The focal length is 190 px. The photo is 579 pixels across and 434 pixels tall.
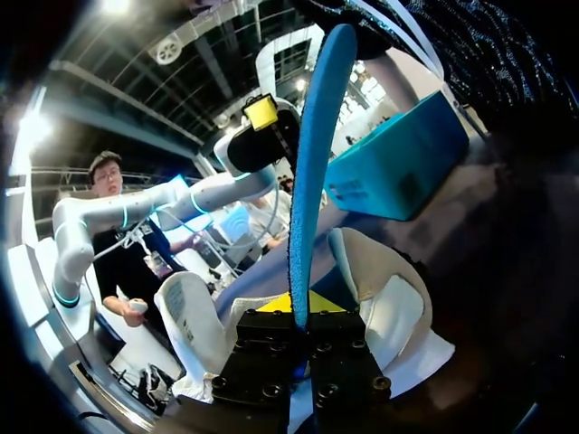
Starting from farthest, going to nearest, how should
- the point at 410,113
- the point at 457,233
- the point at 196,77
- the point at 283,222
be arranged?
the point at 196,77
the point at 283,222
the point at 410,113
the point at 457,233

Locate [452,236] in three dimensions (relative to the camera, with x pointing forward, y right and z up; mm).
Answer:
(174, 179, -17)

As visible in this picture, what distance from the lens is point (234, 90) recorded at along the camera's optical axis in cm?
463.8

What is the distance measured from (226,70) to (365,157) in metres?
5.637

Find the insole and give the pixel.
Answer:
(312, 163)

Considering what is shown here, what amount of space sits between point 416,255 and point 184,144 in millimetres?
6949

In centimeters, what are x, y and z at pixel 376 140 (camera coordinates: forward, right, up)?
(25.1, 11.1, 12.2)

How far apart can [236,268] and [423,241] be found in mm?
2656

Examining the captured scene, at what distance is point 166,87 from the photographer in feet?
9.384

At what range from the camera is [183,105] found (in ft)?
12.599

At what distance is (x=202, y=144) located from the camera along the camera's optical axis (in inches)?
234.41

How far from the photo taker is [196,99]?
4000 mm

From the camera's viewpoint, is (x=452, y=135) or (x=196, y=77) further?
(x=196, y=77)

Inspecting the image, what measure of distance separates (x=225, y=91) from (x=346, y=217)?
608.2 cm

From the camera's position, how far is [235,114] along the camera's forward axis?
552.6 cm

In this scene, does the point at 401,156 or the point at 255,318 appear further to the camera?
the point at 401,156

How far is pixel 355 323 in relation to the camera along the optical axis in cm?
7.3

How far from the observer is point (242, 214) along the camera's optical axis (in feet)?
10.245
